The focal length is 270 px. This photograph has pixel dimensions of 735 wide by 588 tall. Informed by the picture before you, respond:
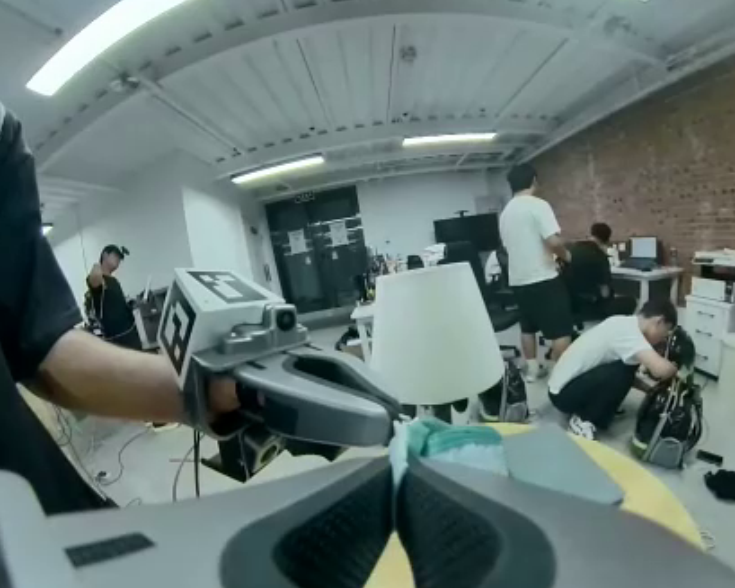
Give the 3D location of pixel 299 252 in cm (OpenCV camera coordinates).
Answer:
(-129.4, -78.9, 510.2)

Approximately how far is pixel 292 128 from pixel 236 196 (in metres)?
1.590

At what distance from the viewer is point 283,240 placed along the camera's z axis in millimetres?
5108

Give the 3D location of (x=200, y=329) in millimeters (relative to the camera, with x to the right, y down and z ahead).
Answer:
(-108, 21, 161)

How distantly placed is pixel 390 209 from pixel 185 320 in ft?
16.408

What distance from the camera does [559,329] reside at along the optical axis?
64.23 inches

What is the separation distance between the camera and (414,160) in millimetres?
4623

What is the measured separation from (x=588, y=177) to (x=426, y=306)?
4.131m

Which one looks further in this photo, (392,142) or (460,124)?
(392,142)

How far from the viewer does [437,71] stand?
7.597 ft

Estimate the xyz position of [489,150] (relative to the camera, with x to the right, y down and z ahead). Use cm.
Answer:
(197.9, -244.9, 402.1)

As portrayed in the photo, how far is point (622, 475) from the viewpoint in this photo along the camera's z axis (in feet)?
0.892

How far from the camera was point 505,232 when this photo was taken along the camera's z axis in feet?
5.855

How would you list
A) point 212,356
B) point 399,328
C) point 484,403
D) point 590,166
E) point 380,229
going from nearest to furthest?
point 212,356 < point 399,328 < point 484,403 < point 590,166 < point 380,229

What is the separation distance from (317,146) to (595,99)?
3.659 metres

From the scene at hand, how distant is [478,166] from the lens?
4.590m

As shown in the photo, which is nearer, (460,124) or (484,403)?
(484,403)

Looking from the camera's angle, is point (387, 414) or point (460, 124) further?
point (460, 124)

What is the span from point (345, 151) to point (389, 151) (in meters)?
0.693

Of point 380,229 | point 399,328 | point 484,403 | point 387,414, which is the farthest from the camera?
point 380,229

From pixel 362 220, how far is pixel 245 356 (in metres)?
4.967

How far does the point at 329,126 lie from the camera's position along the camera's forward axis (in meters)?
3.303

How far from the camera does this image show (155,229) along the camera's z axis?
2.751 meters
